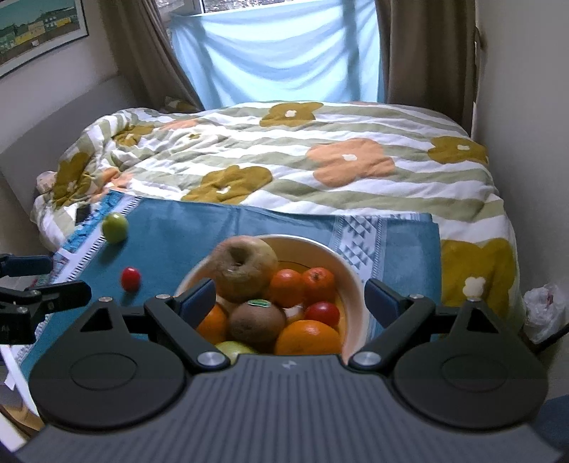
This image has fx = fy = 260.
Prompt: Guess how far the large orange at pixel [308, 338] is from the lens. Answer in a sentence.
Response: The large orange at pixel [308, 338] appears at a camera distance of 19.8 cm.

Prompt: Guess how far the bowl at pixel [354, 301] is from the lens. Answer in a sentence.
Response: The bowl at pixel [354, 301] appears at a camera distance of 24.8 cm.

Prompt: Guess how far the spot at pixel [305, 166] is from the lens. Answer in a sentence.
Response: The spot at pixel [305, 166] appears at a camera distance of 82.9 cm.

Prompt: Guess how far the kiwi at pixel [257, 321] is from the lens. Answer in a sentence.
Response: The kiwi at pixel [257, 321] appears at a camera distance of 21.2 cm.

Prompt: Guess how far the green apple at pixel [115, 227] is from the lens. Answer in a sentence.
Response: The green apple at pixel [115, 227] appears at a camera distance of 38.1 cm.

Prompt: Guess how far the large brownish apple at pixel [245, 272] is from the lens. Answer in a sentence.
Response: The large brownish apple at pixel [245, 272] appears at a camera distance of 24.8 cm.

